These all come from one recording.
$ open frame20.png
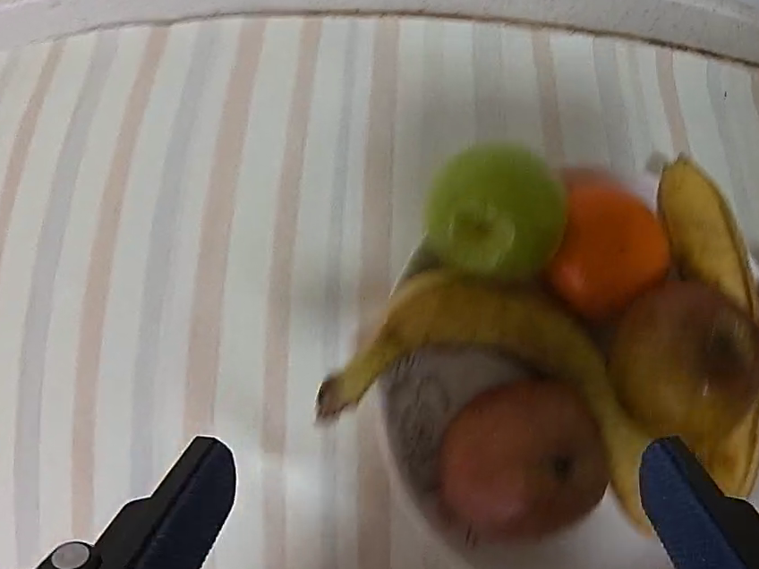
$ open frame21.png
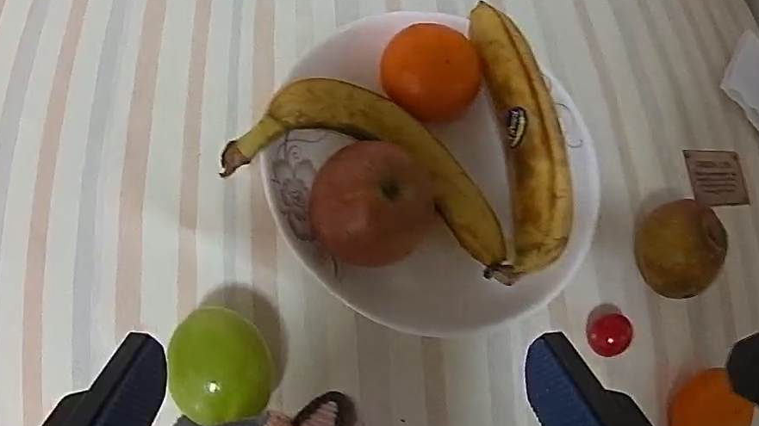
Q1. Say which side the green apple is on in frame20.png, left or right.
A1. right

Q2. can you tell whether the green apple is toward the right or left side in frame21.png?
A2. left

